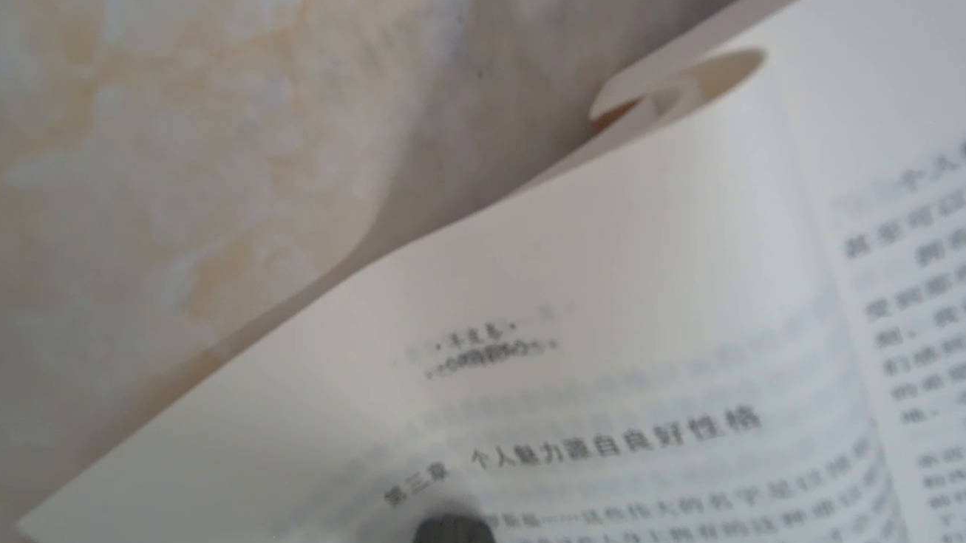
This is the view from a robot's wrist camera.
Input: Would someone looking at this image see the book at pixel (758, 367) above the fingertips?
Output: Yes.
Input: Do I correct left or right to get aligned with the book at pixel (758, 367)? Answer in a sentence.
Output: With the gripper as reference, the book at pixel (758, 367) sits to the right.
